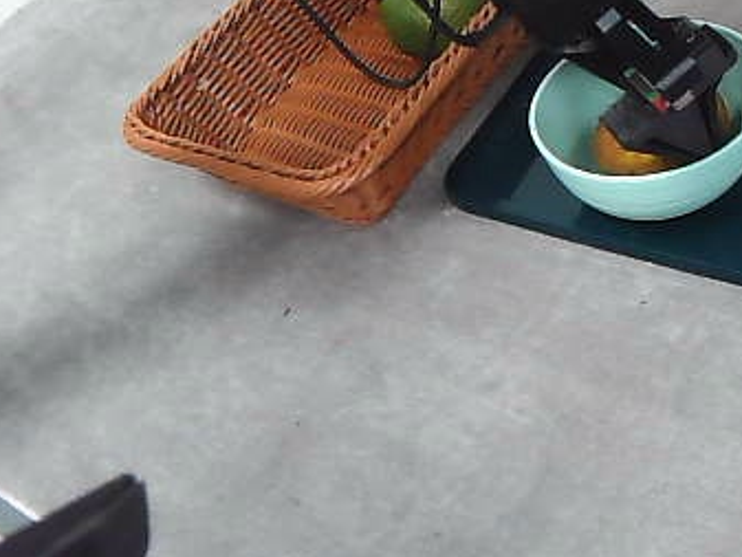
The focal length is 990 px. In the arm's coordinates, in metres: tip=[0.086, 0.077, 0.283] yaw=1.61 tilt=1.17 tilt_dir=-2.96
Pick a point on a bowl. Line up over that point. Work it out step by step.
Bowl: pixel (573, 97)
Spot straight below the gripper: below the picture
Offset right in the picture ≈ -0.032 m
Offset up in the picture ≈ 0.367 m
Picture right, in the arm's axes = (cos(yaw), sin(yaw)) = (cos(1.61), sin(1.61)) = (-0.039, 0.999)
Picture up, in the arm's axes = (-sin(yaw), cos(yaw)) = (-0.999, -0.039)
Move = offset right × picture right + offset up × picture up = -0.032 × (-0.039, 0.999) + 0.367 × (-0.999, -0.039) = (-0.365, -0.046) m
Target = tip + move = (0.086, 0.077) + (-0.365, -0.046) = (-0.279, 0.031) m
Distance to move = √((-0.365)² + (-0.046)²) = 0.368 m
Already lined up (within 0.02 m)? 0.368 ≥ 0.02, so no
